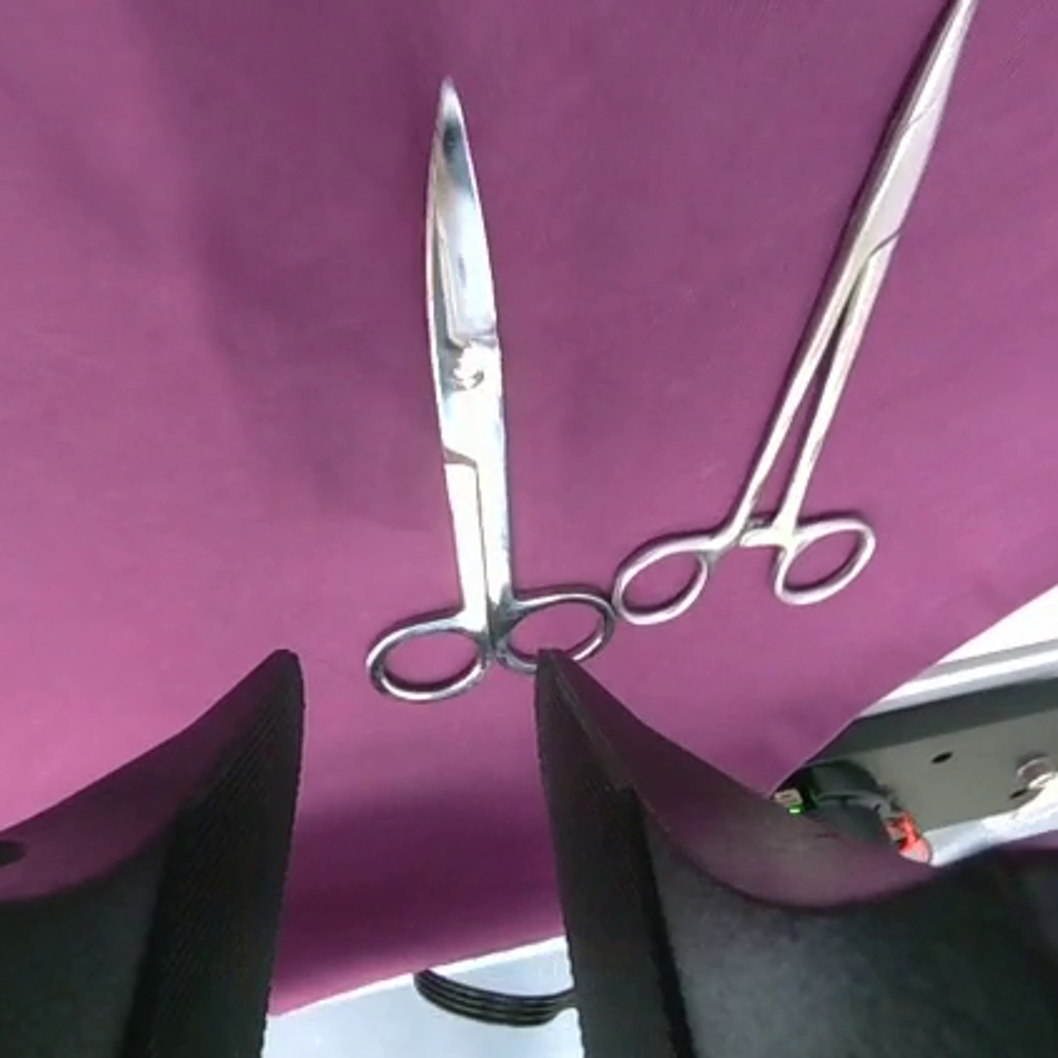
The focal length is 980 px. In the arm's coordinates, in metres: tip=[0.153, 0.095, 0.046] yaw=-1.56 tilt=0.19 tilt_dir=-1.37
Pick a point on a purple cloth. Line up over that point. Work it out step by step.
Purple cloth: pixel (38, 419)
Going straight down, the gripper lands at: (383, 512)
Gap right in the image ≈ -0.051 m
Gap up in the image ≈ 0.031 m
Image right, in the arm's axes = (cos(yaw), sin(yaw)) = (cos(-1.56), sin(-1.56)) = (0.011, -1.000)
Image up, in the arm's axes = (-sin(yaw), cos(yaw)) = (1.000, 0.011)
Move = gap right * image right + gap up * image up = -0.051 * (0.011, -1.000) + 0.031 * (1.000, 0.011) = (0.030, 0.051) m
Target = tip + move = (0.153, 0.095) + (0.030, 0.051) = (0.183, 0.146) m
Length of the move = sqrt(0.030^2 + 0.051^2) = 0.059 m
Lined up to begin with (within 0.02 m)? 0.059 >= 0.02, so no
